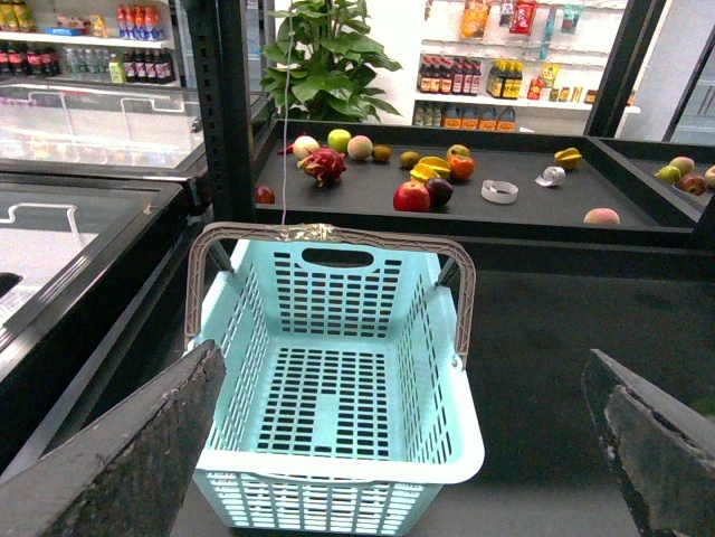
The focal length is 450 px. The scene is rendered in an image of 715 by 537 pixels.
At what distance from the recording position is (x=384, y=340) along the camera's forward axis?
760 millimetres

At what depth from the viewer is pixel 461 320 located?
1.487ft

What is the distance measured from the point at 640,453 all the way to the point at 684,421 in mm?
10

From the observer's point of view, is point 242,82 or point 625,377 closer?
point 625,377

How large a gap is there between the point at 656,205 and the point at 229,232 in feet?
4.284

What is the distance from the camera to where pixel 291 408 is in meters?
0.640

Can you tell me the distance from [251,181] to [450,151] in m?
0.781

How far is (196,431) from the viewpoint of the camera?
0.089m

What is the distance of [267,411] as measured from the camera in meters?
0.635

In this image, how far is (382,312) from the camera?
2.416 feet

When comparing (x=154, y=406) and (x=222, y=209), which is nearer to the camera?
(x=154, y=406)

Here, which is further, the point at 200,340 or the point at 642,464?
the point at 200,340

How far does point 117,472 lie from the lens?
0.214ft

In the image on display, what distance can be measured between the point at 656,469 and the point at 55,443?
593mm

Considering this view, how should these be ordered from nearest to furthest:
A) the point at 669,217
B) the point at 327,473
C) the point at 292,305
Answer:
1. the point at 327,473
2. the point at 292,305
3. the point at 669,217

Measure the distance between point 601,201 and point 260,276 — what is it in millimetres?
1136

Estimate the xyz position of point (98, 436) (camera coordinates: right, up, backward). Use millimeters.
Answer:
(-42, -28, -68)

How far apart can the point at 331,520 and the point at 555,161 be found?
4.876ft

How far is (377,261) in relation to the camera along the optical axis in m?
0.688

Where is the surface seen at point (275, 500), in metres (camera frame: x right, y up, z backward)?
(-0.089, -0.235, -0.426)

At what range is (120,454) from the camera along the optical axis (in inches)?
2.59

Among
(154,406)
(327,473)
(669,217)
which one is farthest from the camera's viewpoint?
(669,217)

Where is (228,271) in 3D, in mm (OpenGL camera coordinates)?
(-173, -14, -557)
